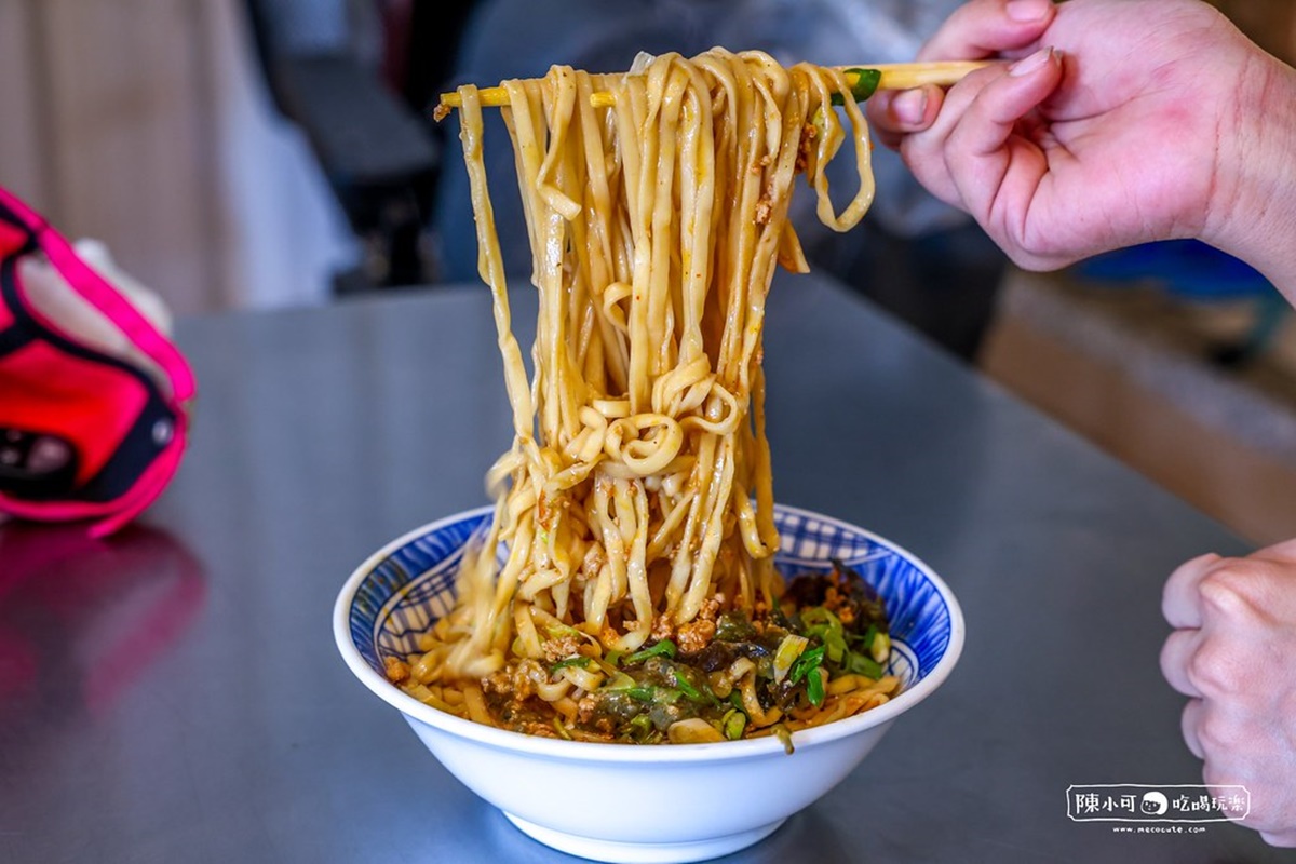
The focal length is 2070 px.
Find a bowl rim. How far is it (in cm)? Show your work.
Pixel: (634, 747)
Opposite edges: (343, 660), (940, 680)
Span in pixels = sqrt((940 - 343)^2 + (680 - 660)^2) = 597 px
Physical span ≈ 14.6 cm
Distance from the camera = focal length * physical span / span in pixels = 2070 * 14.6 / 597 = 50.6 cm
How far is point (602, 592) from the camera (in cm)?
56.6
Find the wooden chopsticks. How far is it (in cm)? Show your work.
Pixel: (855, 77)
Opposite edges: (440, 104), (984, 65)
Span in pixels = sqrt((984 - 440)^2 + (104 - 65)^2) = 545 px
Physical span ≈ 16.1 cm
Distance from the camera = focal length * physical span / span in pixels = 2070 * 16.1 / 545 = 61.2 cm
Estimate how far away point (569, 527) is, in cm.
57.1
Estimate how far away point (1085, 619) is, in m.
0.684
